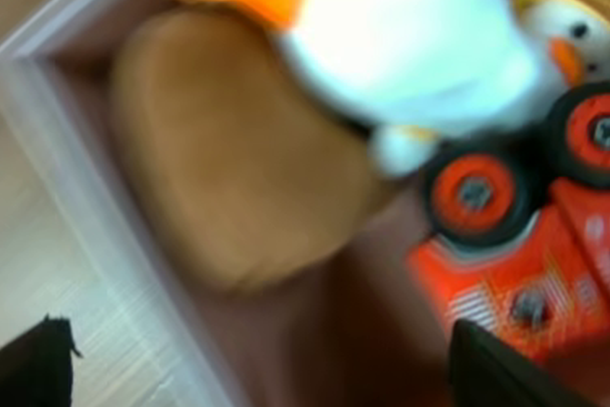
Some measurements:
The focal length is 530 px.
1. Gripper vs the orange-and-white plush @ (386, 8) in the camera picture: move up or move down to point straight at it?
In the picture, up.
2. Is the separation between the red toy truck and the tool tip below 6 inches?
yes
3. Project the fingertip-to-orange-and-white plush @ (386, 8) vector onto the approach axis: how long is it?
4 inches from the fingertips.
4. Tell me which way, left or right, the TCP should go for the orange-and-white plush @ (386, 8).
Right.
